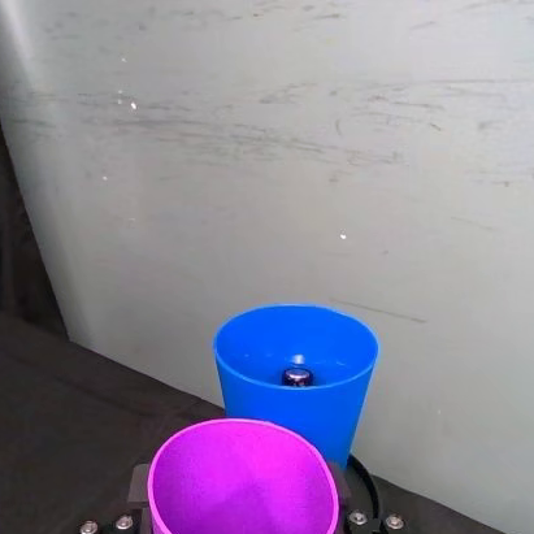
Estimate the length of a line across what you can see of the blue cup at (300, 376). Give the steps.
Actual size: about 6.1 cm
Edges: (215, 351), (364, 395)
Size in the image = sqrt((364 - 215)^2 + (395 - 351)^2) = 155 px
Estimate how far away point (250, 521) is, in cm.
16.4
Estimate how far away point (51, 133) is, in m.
0.86
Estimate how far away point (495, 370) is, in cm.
58.3
